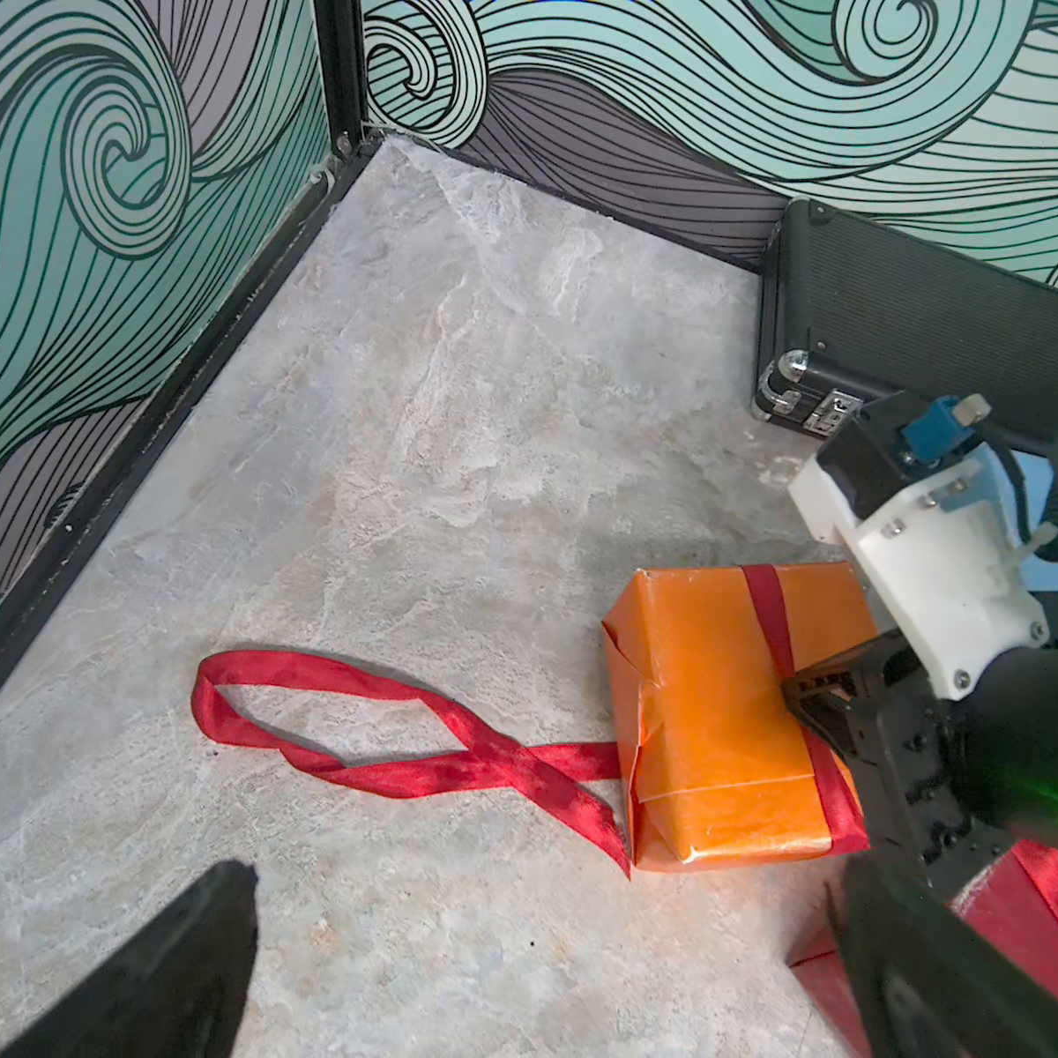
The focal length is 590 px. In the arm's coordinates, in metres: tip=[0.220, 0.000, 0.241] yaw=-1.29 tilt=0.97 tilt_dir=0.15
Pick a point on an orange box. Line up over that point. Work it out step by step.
Orange box: pixel (739, 791)
Where the gripper would land: (461, 875)
Gap right in the picture ≈ 0.118 m
Gap up in the picture ≈ 0.031 m
Picture right, in the arm's axes = (cos(yaw), sin(yaw)) = (cos(-1.29), sin(-1.29)) = (0.277, -0.961)
Picture up, in the arm's axes = (-sin(yaw), cos(yaw)) = (0.961, 0.277)
Move = gap right × picture right + gap up × picture up = 0.118 × (0.277, -0.961) + 0.031 × (0.961, 0.277) = (0.062, -0.105) m
Target = tip + move = (0.220, 0.000) + (0.062, -0.105) = (0.282, -0.105) m
Length of the move = √(0.062² + (-0.105)²) = 0.122 m
Lined up to begin with (within 0.02 m)? 0.122 ≥ 0.02, so no
